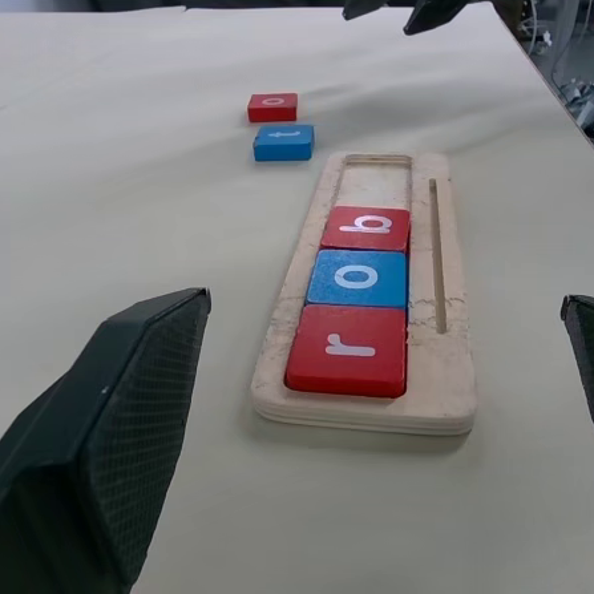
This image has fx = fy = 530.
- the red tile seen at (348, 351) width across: 2.8 cm
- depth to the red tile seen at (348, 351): 13.3 cm
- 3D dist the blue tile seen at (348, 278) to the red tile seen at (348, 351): 3.1 cm
